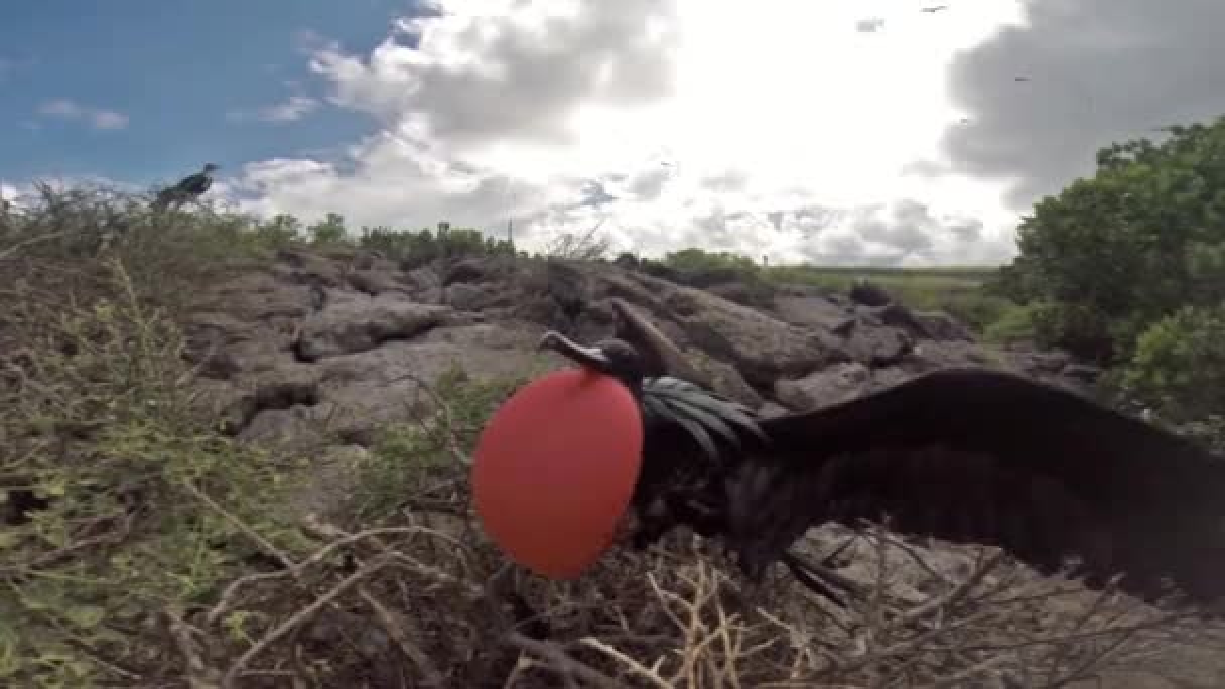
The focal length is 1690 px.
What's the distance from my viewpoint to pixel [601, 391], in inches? 103.4 in.
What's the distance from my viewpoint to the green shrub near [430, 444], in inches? 128.2 in.
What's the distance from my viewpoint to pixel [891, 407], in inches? 106.7 in.
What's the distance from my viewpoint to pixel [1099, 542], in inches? 106.3 in.
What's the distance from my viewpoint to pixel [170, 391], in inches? 144.1 in.
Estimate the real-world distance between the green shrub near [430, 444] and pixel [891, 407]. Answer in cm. 97.4 cm.
